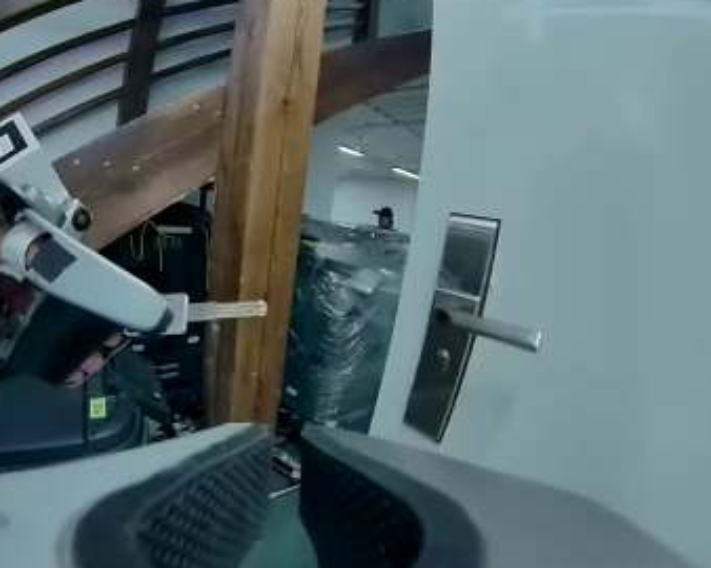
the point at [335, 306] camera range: 1135 millimetres
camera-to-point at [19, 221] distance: 114 millimetres
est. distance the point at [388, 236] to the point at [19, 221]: 1198 millimetres
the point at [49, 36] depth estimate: 845 millimetres
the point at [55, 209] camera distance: 150 millimetres
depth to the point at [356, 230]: 1177 millimetres
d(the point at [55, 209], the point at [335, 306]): 1002 millimetres
